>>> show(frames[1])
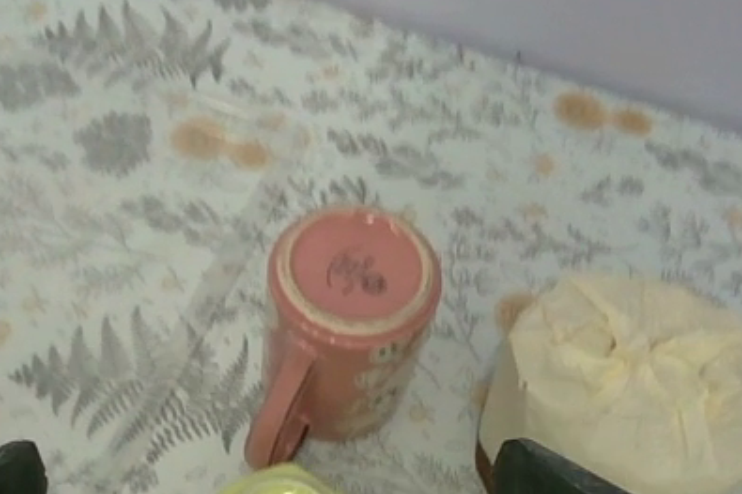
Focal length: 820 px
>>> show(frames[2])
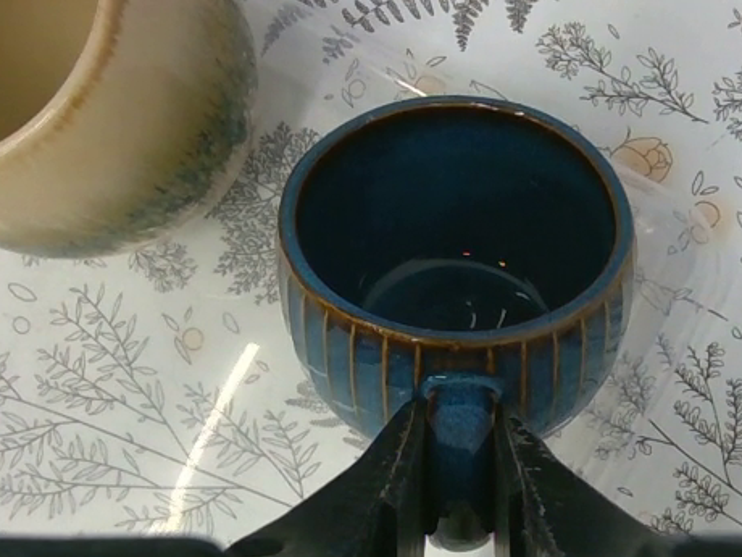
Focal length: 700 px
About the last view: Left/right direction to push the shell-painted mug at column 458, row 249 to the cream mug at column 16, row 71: left.
